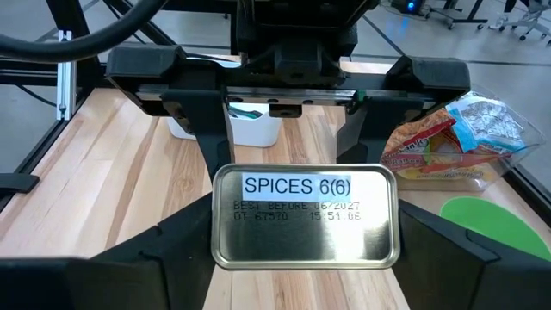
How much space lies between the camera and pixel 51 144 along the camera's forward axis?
42.2 cm

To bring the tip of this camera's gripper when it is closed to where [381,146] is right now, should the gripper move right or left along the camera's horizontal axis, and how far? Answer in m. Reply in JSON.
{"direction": "right", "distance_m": 0.044}

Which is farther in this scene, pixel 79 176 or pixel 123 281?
pixel 79 176

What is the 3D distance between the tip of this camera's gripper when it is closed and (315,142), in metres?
0.385

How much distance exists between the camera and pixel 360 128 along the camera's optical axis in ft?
0.470

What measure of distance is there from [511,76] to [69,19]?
3812 mm

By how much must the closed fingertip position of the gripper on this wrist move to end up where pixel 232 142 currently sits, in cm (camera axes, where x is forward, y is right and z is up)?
(4.6, -3.5, 2.7)

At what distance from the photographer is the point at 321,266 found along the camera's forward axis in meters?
0.086

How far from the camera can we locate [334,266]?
86 millimetres

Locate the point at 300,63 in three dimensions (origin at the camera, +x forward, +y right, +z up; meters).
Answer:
(0.131, 0.012, 0.044)

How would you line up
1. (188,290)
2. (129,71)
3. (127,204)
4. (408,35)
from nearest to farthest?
(188,290)
(129,71)
(127,204)
(408,35)

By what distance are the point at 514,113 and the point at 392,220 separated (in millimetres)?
445

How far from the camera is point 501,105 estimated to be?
14.86 inches

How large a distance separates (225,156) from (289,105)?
58 mm

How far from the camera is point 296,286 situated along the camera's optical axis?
0.994 ft

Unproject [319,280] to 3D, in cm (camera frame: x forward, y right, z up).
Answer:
(31.0, 4.9, -13.7)

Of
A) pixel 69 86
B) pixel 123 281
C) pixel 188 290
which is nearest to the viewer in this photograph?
pixel 123 281

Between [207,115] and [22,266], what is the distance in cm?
10.6

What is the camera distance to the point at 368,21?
3783 millimetres

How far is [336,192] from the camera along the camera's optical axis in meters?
0.090

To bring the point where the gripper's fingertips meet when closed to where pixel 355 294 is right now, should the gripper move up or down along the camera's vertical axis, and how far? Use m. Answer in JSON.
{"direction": "down", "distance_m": 0.131}

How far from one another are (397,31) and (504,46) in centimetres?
139.5

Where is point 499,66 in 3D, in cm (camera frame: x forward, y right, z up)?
(307.6, 248.5, 100.3)

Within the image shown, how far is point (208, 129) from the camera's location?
138 mm

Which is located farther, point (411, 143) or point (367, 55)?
point (367, 55)

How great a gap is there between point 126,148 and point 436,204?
1.552 feet

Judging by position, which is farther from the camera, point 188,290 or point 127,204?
point 127,204
